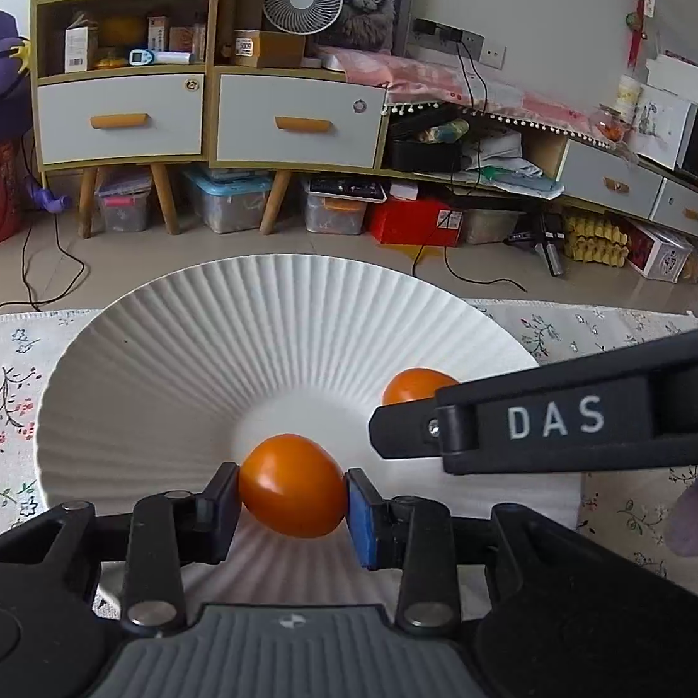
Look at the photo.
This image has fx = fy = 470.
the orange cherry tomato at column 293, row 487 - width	1.3 inches.
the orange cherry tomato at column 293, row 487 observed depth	5.2 inches.
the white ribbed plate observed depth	8.3 inches.
